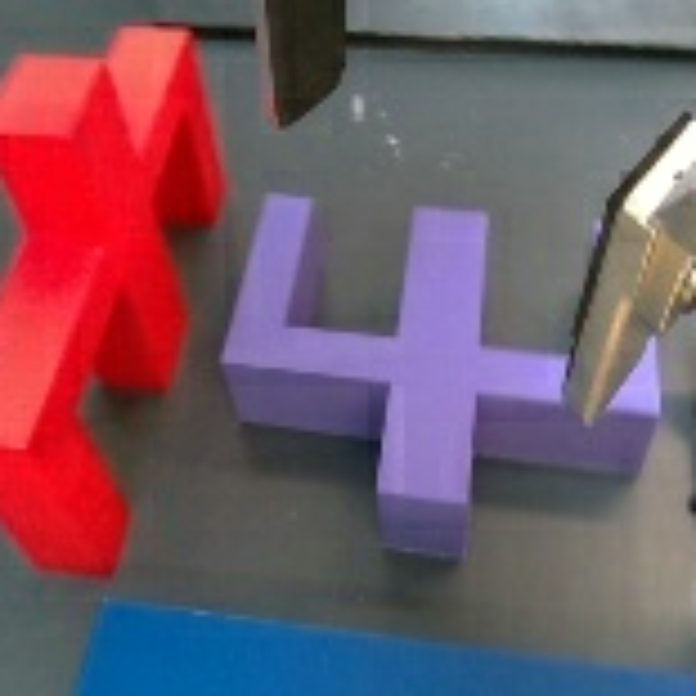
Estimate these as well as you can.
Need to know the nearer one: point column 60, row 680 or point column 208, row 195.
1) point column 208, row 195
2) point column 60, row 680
2
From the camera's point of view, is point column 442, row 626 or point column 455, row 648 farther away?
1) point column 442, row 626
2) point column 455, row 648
1
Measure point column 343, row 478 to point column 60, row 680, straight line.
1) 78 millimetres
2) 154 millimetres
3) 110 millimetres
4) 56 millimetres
3
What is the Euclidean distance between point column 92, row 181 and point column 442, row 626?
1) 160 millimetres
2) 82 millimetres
1
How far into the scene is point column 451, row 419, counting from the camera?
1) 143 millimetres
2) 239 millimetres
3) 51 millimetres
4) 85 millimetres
2
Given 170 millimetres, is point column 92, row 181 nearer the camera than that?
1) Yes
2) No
2
